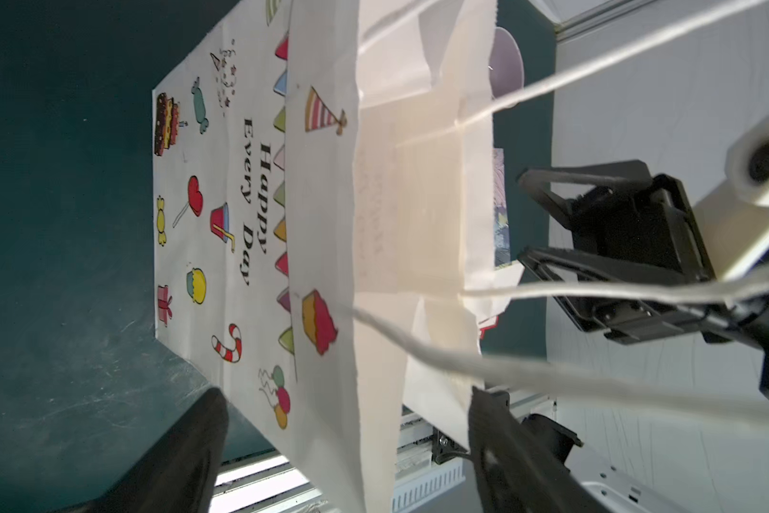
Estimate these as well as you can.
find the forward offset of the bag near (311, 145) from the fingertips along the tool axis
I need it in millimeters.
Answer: 49
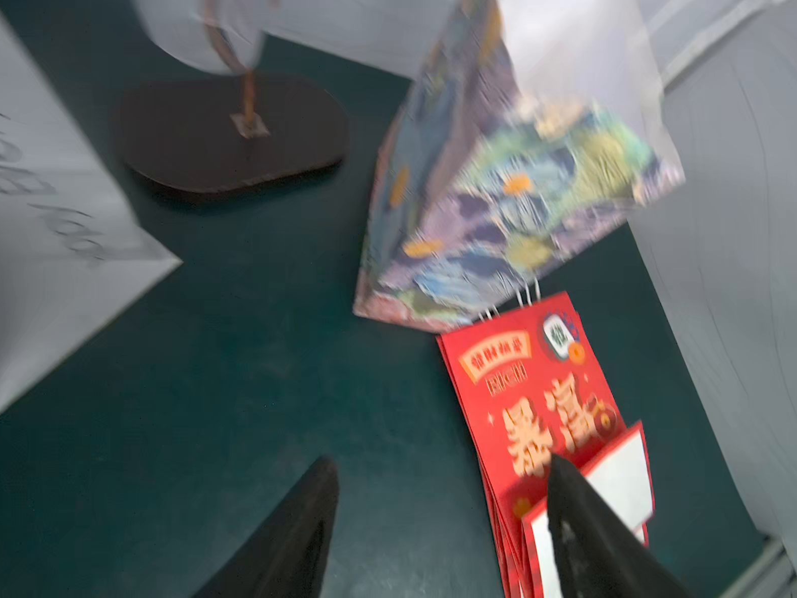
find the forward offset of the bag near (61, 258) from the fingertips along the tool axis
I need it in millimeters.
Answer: 131
